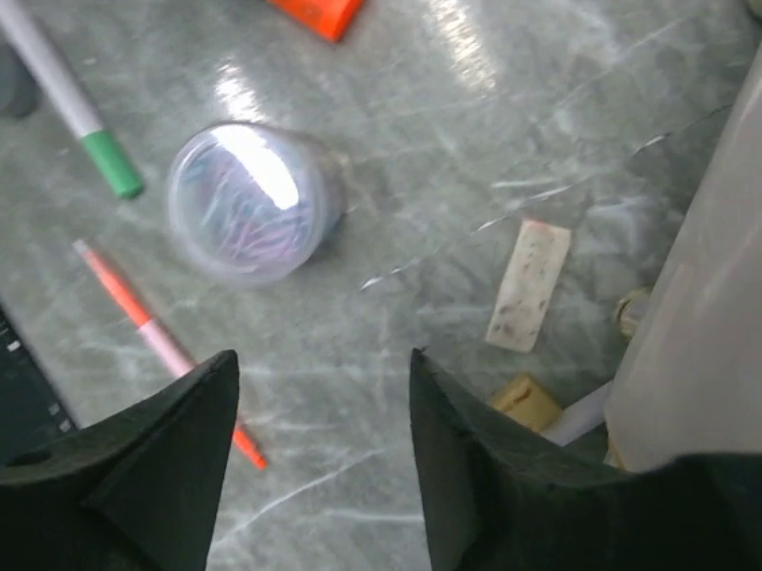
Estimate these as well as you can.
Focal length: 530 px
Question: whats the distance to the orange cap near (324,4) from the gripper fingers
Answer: The distance separating the orange cap near (324,4) from the fingertips is 14.2 cm.

